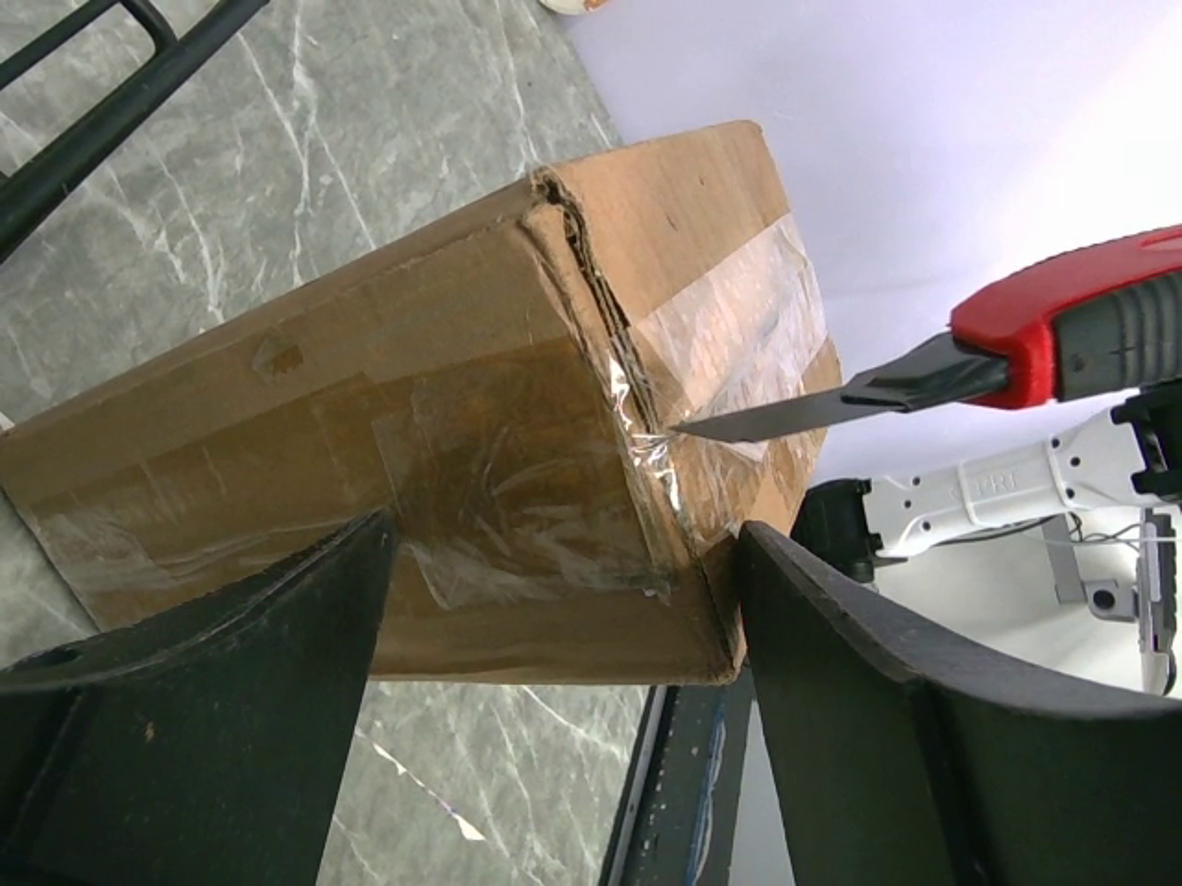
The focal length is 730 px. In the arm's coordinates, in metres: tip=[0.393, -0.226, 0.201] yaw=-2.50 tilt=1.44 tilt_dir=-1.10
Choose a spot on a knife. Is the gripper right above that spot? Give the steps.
Knife: pixel (1053, 342)
Where the gripper would land: (559, 533)
Offset right in the image ~ -0.004 m
Offset up in the image ~ 0.008 m
Image right, in the arm's axes = (cos(yaw), sin(yaw)) = (cos(-2.50), sin(-2.50)) = (-0.801, -0.598)
Image up, in the arm's axes = (-sin(yaw), cos(yaw)) = (0.598, -0.801)
Move = offset right * image right + offset up * image up = -0.004 * (-0.801, -0.598) + 0.008 * (0.598, -0.801) = (0.008, -0.004) m
Goal = tip + move = (0.393, -0.226) + (0.008, -0.004) = (0.401, -0.230) m
Distance to move = sqrt(0.008**2 + (-0.004)**2) = 0.009 m
Lined up (within 0.02 m)? 0.009 < 0.02, so yes
